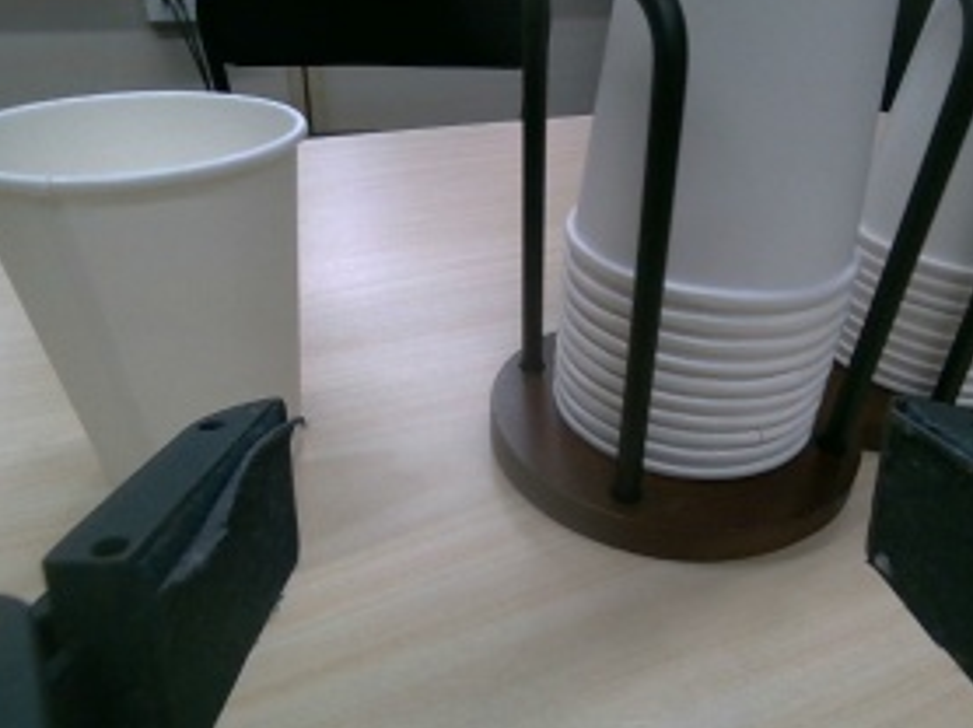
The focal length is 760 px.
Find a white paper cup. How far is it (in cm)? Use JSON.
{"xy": [127, 187], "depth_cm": 14.3}
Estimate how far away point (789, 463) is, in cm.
20.6
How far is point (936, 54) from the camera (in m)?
0.21
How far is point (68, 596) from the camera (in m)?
0.06
